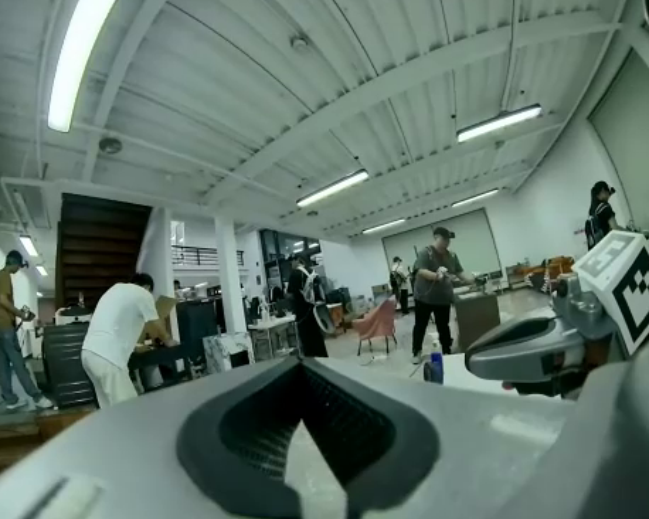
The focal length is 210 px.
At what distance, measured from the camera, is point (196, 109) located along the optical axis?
1.43 metres

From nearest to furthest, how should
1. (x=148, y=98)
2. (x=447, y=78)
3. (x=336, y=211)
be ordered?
1. (x=148, y=98)
2. (x=447, y=78)
3. (x=336, y=211)

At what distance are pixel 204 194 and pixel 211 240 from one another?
11.000 feet

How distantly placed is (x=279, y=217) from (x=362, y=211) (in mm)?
1806

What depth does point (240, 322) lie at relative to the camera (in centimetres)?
286.9

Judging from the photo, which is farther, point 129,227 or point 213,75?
point 129,227

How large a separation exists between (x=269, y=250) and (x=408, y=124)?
13.044ft

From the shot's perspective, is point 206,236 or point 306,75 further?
point 206,236

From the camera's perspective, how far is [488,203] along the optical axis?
439.3cm

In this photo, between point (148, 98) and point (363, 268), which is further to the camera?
point (363, 268)

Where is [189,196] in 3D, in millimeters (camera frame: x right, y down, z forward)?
(-1900, -895, 2598)

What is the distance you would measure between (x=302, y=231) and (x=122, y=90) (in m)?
3.75

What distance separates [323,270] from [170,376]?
12.403 ft

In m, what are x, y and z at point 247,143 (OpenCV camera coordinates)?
(-0.827, -1.277, 2.072)

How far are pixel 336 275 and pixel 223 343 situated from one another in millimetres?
3213

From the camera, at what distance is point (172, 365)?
1.94m

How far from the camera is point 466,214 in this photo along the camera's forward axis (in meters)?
4.62

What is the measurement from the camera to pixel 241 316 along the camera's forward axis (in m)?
2.92

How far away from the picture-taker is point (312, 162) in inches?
107.56

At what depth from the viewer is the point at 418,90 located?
5.734 feet

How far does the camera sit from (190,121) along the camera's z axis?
1521 millimetres

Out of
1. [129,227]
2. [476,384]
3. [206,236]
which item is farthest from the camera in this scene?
[206,236]

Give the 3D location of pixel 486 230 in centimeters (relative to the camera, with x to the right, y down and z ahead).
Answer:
(380.7, -63.9, 446.4)
